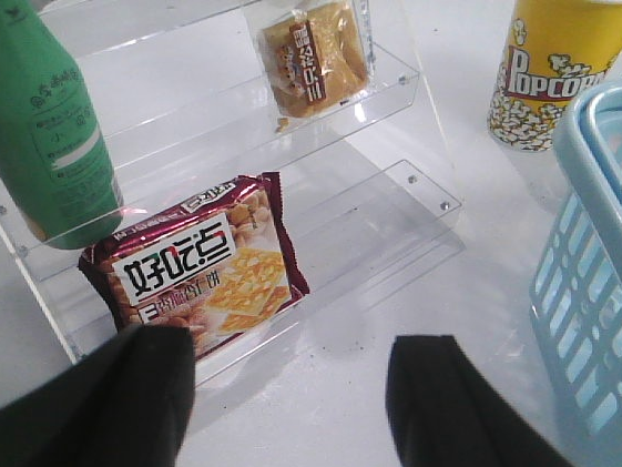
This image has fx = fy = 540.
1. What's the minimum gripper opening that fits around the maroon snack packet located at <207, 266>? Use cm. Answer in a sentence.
The real-world width of the maroon snack packet located at <207, 266> is close to 13.5 cm.
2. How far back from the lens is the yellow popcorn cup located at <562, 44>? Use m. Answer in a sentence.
From the lens, the yellow popcorn cup located at <562, 44> is about 0.491 m away.
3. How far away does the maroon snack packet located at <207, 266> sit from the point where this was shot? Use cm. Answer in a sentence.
The depth of the maroon snack packet located at <207, 266> is 37.5 cm.
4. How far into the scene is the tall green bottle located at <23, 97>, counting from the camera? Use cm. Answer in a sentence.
The tall green bottle located at <23, 97> sits 28.6 cm from the camera.
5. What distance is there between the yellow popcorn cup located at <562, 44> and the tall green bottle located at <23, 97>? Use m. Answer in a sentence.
The yellow popcorn cup located at <562, 44> and the tall green bottle located at <23, 97> are 0.443 m apart.
